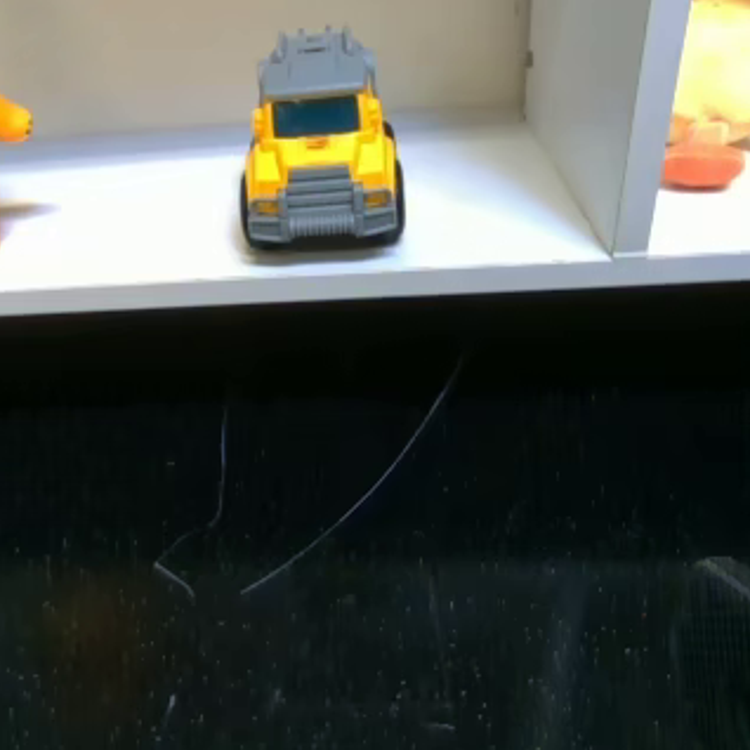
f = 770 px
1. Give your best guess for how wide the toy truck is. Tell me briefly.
It measures about 5.4 centimeters.
